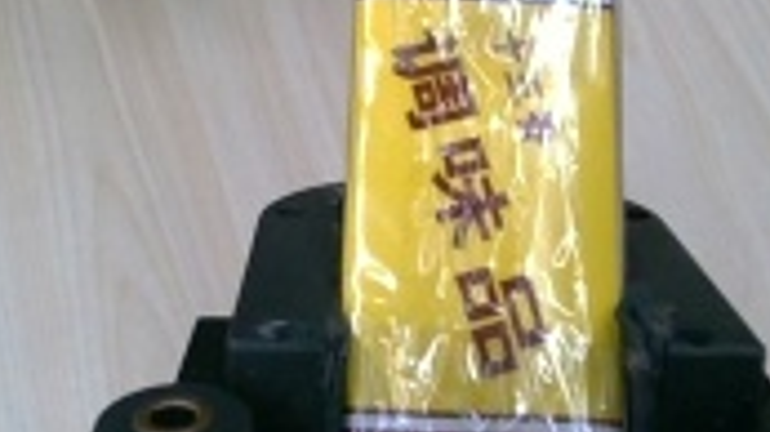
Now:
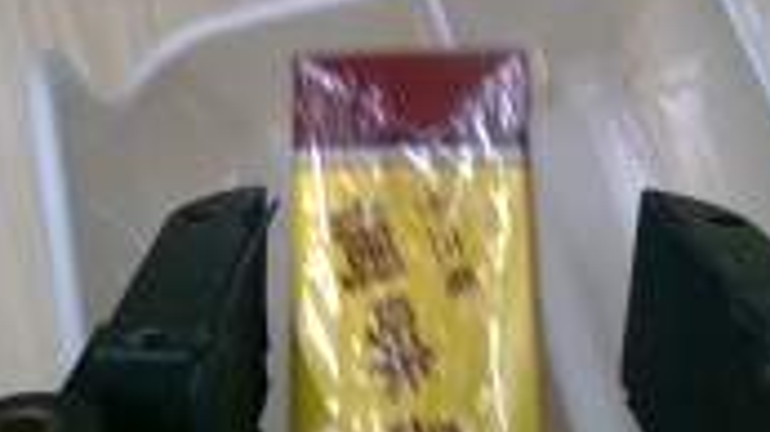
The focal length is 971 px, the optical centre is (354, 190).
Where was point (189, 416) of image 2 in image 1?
on the gripper
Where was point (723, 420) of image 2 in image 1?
on the gripper
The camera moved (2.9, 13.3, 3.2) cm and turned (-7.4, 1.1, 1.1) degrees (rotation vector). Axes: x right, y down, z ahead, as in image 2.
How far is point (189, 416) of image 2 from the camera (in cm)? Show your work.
Match in image 1: it moves with the camera, so can't triangulate
Depth ≈ 7.2 cm
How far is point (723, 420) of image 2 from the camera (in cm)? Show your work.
Match in image 1: it moves with the camera, so can't triangulate
Depth ≈ 8.0 cm
